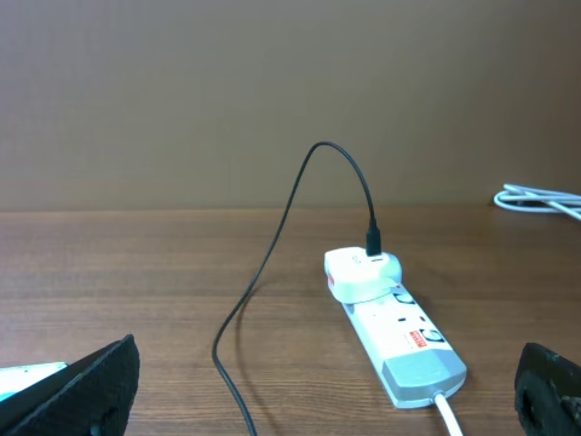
### In the wrist cam, what up/down offset separates the end effector's pointing axis from the phone near <5, 380>?
1. down by 0.177 m
2. up by 0.177 m
1

### how much do we shift the wrist sideways to center the fingers on the phone near <5, 380>
1. right by 0.259 m
2. left by 0.259 m
2

### If we only count the gripper's forward direction, how far is the phone near <5, 380> from the fingertips?
1. 0.155 m
2. 0.269 m
1

